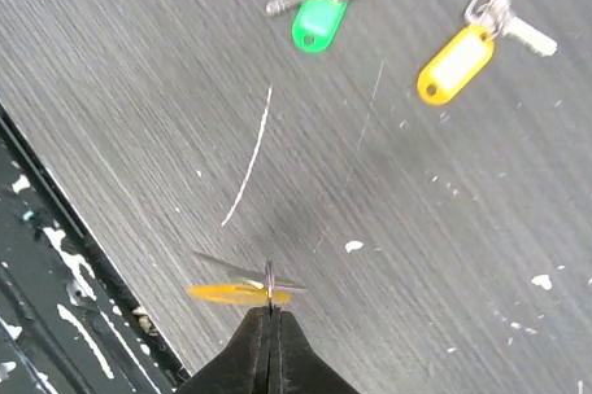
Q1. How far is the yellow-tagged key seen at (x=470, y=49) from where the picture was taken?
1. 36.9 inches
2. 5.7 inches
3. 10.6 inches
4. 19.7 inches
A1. 3

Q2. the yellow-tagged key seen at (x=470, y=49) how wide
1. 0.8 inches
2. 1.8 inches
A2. 1

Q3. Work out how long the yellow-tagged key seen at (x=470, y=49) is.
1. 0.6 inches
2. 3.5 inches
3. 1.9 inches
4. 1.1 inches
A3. 3

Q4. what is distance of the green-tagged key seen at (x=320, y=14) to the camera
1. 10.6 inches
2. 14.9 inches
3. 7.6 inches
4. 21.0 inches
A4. 1

